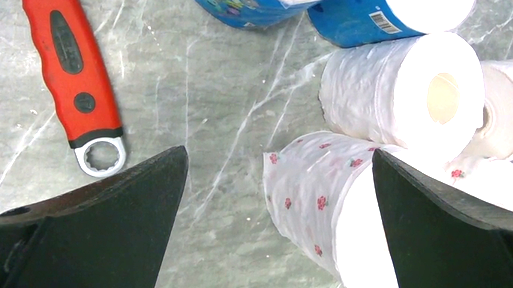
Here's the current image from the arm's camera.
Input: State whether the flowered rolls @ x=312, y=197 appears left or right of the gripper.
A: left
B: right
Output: B
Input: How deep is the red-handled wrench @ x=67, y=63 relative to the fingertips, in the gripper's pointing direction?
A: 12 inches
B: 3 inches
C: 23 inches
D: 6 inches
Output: B
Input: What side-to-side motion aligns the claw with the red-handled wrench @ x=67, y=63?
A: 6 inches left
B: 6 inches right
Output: A
